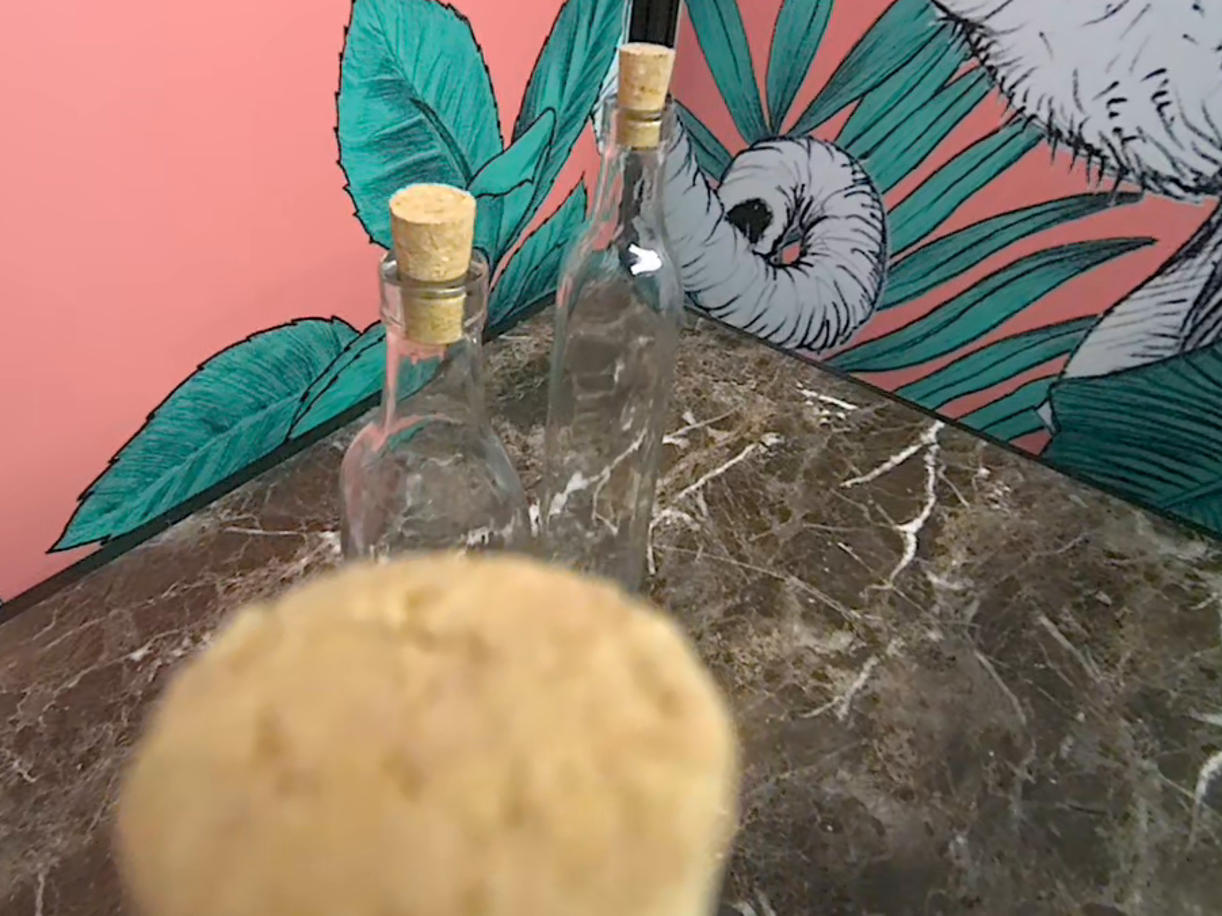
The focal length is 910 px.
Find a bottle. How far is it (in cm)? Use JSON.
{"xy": [623, 275], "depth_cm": 38.4}
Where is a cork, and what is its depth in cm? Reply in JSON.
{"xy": [641, 56], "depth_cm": 35.5}
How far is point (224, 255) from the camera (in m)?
0.551
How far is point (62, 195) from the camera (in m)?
0.464
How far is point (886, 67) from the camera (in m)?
0.670
